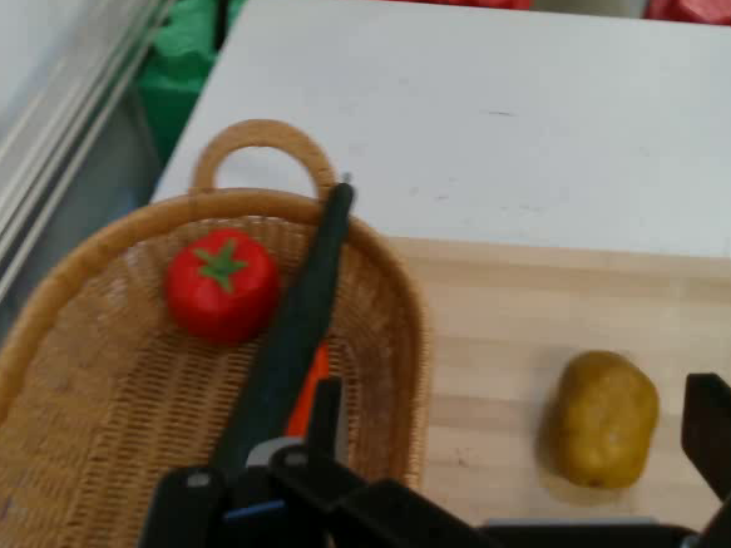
Work out how far pixel (294, 309) is from the camera's viewpoint.
47.0 cm
Pixel (89, 330) to pixel (40, 167), how far?
26.2 cm
From where the camera sits, does pixel (727, 36) lie nearer than pixel (618, 292)?
No
What distance separates pixel (294, 309) from pixel (647, 49)?
51.9 cm
Say whether pixel (77, 182) sits closer to the lens than pixel (40, 167) does.
No
How far away from the viewer does pixel (647, 49) sit?
77.9 cm
Is pixel (89, 330) less than 90 cm away from where the picture was taken?
Yes
